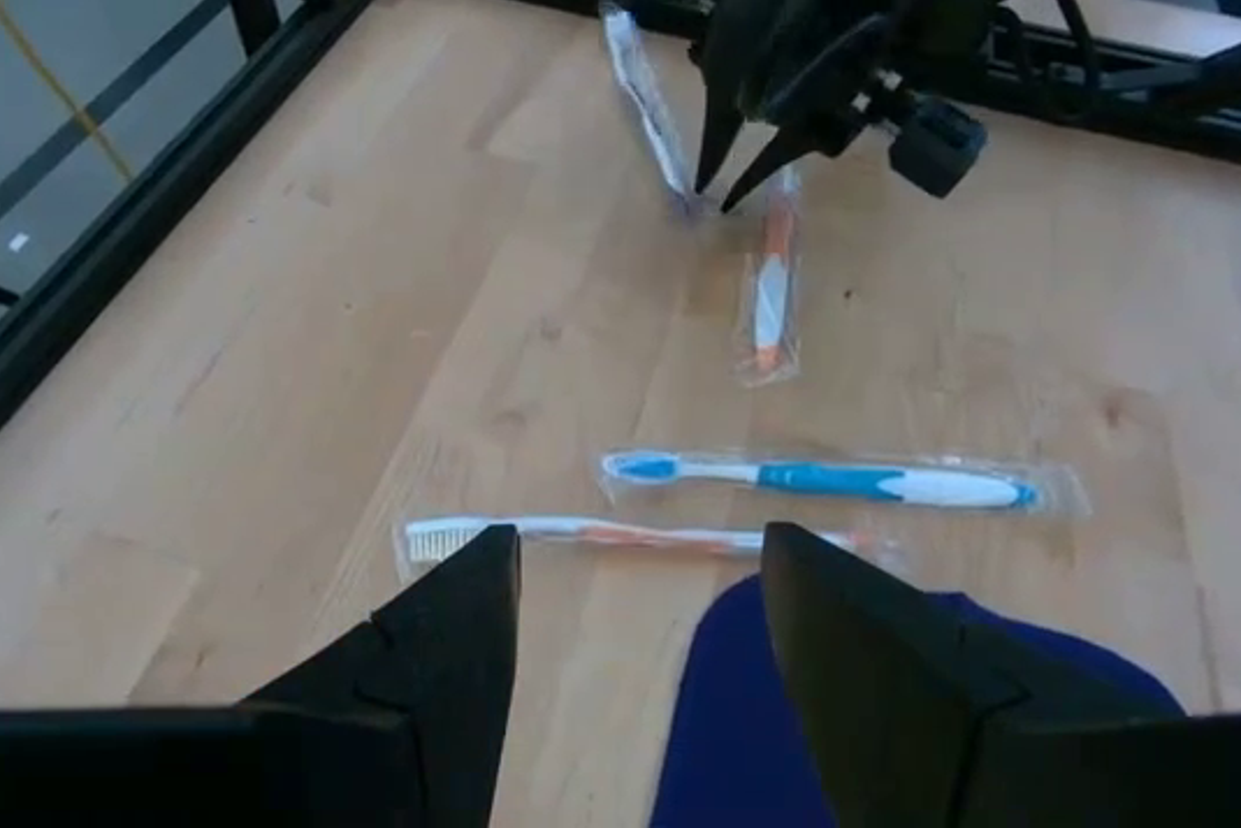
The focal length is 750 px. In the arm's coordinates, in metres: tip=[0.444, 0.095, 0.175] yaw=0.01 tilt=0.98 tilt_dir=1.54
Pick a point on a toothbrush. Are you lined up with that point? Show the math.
Toothbrush: pixel (935, 488)
Where the gripper would land, going straight down: (566, 780)
Gap right in the picture ≈ 0.152 m
Gap up in the picture ≈ 0.111 m
Picture right, in the arm's axes = (cos(yaw), sin(yaw)) = (cos(0.01), sin(0.01)) = (1.000, 0.010)
Picture up, in the arm's axes = (-sin(yaw), cos(yaw)) = (-0.010, 1.000)
Move = gap right × picture right + gap up × picture up = 0.152 × (1.000, 0.010) + 0.111 × (-0.010, 1.000) = (0.151, 0.113) m
Goal = tip + move = (0.444, 0.095) + (0.151, 0.113) = (0.595, 0.208) m
Distance to move = √(0.151² + 0.113²) = 0.189 m
Lined up (within 0.02 m)? 0.189 ≥ 0.02, so no
